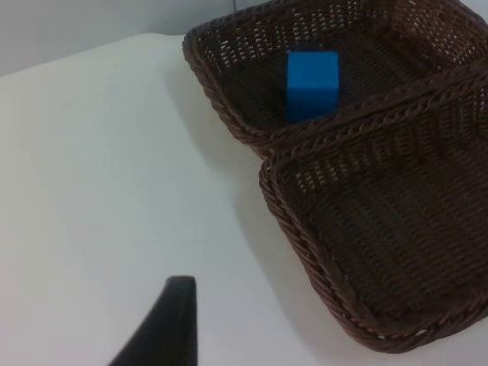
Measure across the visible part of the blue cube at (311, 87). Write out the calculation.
Real size ≈ 4.8 cm
Edge pixels: (287, 87), (339, 87)
Apparent size = 339 - 287 = 52 px
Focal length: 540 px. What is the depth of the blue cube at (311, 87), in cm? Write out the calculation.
Depth = focal length · real size / apparent size = 540 · 4.8 / 52 = 49.8 cm
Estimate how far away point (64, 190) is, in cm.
55.5
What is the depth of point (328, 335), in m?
0.438
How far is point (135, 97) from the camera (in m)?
0.634
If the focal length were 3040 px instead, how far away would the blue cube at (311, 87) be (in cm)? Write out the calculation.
Depth = focal length · real size / apparent size = 3040 · 4.8 / 52 = 280.6 cm
